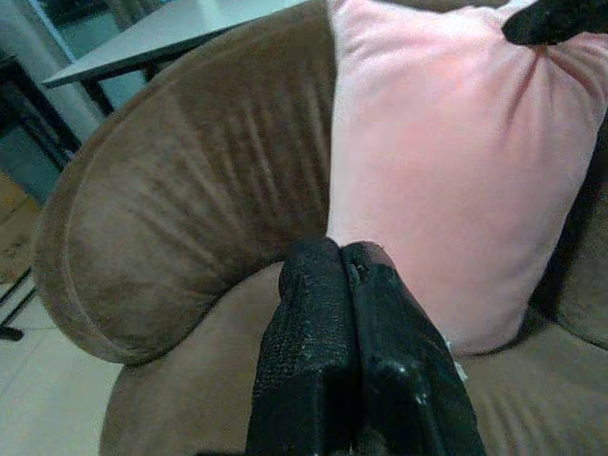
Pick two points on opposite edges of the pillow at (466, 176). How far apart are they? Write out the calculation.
Real size ≈ 22.7 cm
Edge pixels: (332, 176), (583, 177)
Apparent size = sqrt((583 - 332)^2 + (177 - 176)^2) = 251 px
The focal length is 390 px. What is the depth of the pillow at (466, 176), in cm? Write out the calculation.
Distance = focal length * real size / apparent size = 390 * 22.7 / 251 = 35.3 cm
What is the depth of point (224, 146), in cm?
59.4
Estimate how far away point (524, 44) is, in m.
0.308
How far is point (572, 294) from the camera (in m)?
0.433
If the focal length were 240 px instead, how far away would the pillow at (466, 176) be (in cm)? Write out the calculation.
Distance = focal length * real size / apparent size = 240 * 22.7 / 251 = 21.7 cm
